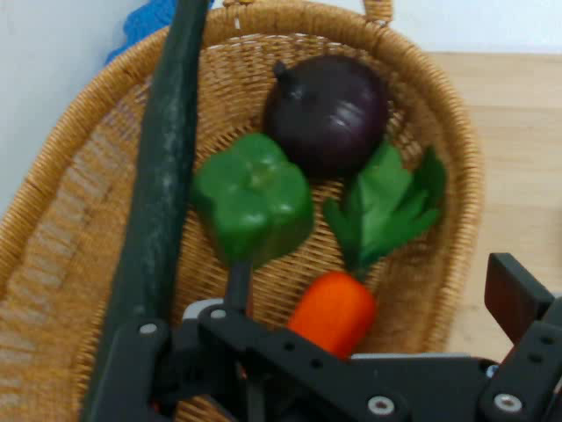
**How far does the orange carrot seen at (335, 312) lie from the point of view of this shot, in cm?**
~29 cm.

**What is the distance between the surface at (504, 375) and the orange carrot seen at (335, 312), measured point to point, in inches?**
~8 in.

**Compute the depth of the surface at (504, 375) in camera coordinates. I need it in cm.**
~10 cm.

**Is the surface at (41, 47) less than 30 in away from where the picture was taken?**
Yes.

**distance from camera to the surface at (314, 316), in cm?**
~29 cm.

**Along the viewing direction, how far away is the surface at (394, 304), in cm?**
~31 cm.

